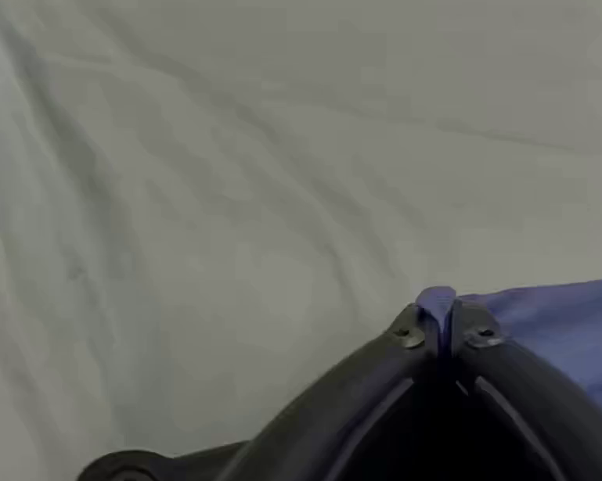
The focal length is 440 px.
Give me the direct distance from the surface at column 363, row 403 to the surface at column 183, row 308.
The distance is about 5.4 in.
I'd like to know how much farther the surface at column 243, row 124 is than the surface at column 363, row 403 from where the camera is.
About 6.8 in.
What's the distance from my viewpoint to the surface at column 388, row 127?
9.7 in.
